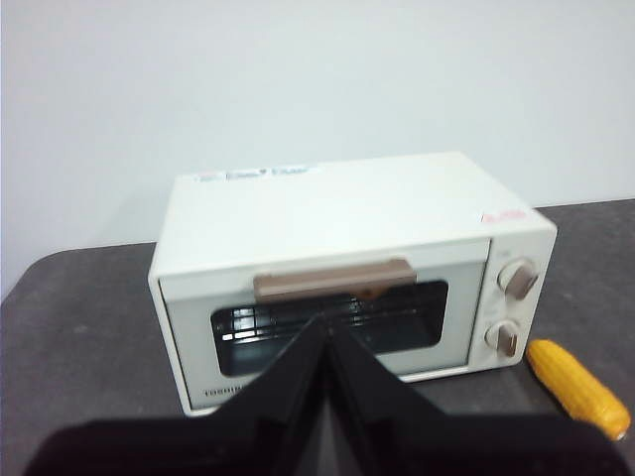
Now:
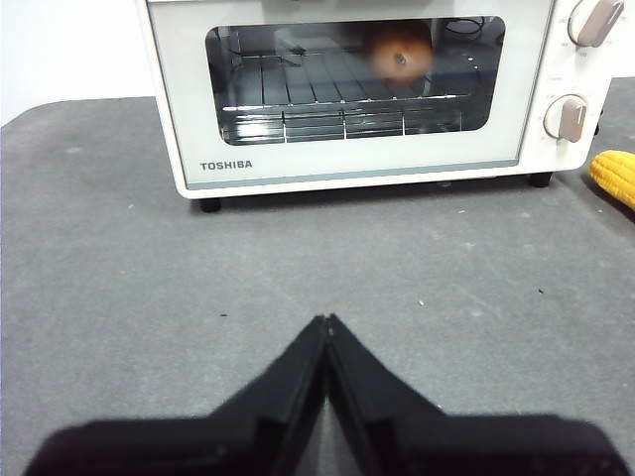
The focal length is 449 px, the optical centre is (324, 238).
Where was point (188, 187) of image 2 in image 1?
[192, 408]
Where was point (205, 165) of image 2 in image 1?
[208, 392]
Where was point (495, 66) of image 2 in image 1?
[443, 307]
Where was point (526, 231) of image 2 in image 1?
hidden
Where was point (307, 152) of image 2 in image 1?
hidden
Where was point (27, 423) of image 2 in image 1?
out of view
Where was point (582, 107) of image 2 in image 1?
[514, 336]
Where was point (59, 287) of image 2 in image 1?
out of view
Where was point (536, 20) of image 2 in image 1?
[472, 279]
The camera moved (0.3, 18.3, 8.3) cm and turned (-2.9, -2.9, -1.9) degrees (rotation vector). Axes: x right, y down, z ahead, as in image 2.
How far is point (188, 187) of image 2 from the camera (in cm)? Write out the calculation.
Match in image 1: (192, 408)
Lens distortion: small
With the camera's turn undone = (192, 408) rotated by (2.9, 2.9, 1.9) degrees = (213, 376)
Disparity in y = 376 - 187 = 189 px
Pixels from centre = 376 - 238 = 138 px
Depth = (focal length * move down - pixels from centre * move ahead) / disparity = (449 * 18.3 - 138 * 8.3) / 189 = (8216.7 - 1145.4) / 189 = 7071.3 / 189 = 37.4 cm
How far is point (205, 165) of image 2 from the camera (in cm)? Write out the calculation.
Match in image 1: (208, 392)
Lens distortion: small
With the camera's turn undone = (208, 392) rotated by (2.9, 2.9, 1.9) degrees = (229, 362)
Disparity in y = 362 - 165 = 197 px
Pixels from centre = 362 - 238 = 124 px
Depth = (focal length * move down - pixels from centre * move ahead) / disparity = (449 * 18.3 - 124 * 8.3) / 197 = (8216.7 - 1029.2) / 197 = 7187.5 / 197 = 36.5 cm
